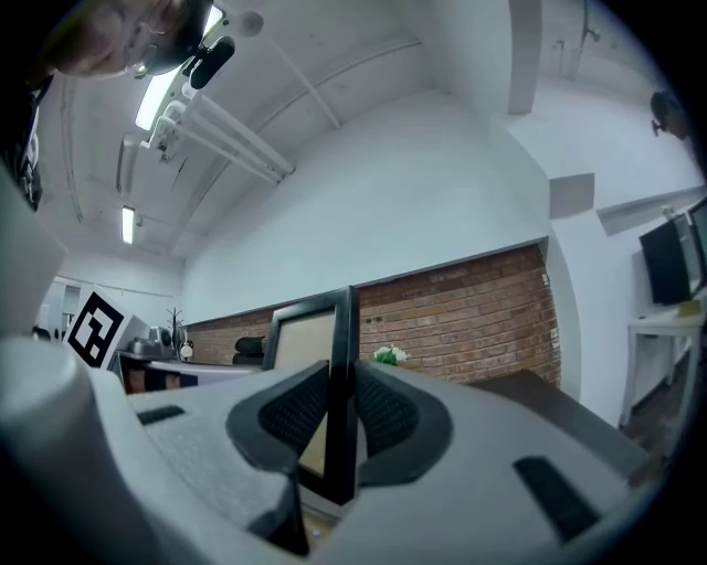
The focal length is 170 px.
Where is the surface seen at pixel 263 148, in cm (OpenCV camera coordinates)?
(-76.1, -123.1, 120.1)

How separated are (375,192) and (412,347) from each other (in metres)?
1.016

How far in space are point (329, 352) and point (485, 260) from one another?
3.487ft

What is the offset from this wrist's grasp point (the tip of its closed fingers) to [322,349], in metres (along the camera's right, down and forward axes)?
(-0.012, -0.002, 0.015)

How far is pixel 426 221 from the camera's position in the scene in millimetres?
854

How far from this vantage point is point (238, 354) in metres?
1.416

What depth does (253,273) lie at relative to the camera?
152.8cm

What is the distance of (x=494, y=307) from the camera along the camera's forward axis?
0.735 m

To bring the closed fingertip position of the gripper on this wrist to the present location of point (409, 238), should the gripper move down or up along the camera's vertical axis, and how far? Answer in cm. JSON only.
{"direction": "up", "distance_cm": 29.6}

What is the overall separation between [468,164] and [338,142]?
114.8 centimetres

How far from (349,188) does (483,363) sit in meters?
1.423

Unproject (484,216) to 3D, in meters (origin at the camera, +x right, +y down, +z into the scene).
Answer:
(0.731, -0.347, 0.706)

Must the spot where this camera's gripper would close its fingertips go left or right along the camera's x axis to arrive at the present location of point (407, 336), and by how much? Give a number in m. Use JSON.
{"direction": "right", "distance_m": 0.368}

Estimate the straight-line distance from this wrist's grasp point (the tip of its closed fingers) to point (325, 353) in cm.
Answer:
1.6

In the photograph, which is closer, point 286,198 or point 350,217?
point 350,217

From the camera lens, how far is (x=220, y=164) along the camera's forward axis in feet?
4.908

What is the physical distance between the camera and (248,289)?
5.040 ft

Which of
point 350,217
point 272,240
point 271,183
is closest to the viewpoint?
point 350,217

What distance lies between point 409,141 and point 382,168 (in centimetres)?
30.9

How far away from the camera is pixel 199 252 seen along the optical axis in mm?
2644

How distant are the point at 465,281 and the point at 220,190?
286.4 centimetres

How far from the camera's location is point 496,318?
2.362ft

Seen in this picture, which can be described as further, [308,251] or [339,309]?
[308,251]

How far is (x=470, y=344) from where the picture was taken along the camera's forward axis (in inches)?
30.13

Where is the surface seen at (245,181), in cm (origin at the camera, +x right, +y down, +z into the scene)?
(-130.0, -130.4, 178.3)

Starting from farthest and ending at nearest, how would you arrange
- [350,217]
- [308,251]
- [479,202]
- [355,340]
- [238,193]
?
[238,193] > [308,251] > [350,217] > [479,202] > [355,340]

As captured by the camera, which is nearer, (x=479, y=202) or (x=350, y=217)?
(x=479, y=202)
